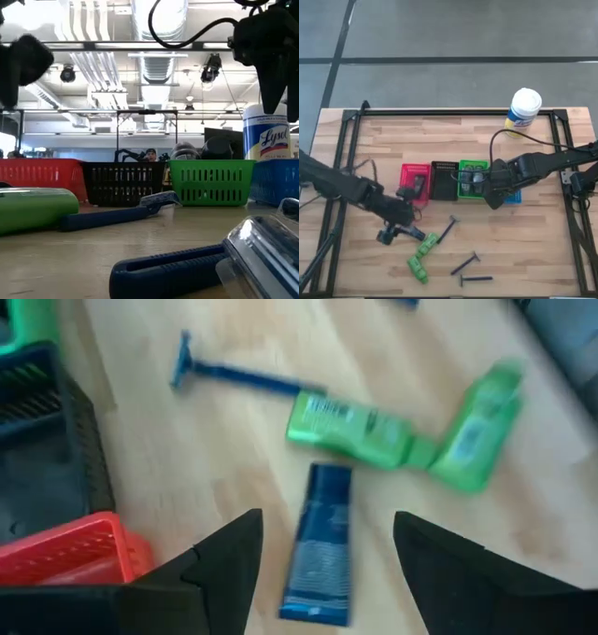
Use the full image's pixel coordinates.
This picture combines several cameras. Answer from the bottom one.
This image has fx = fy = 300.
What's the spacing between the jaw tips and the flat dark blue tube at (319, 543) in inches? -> approximately 3in
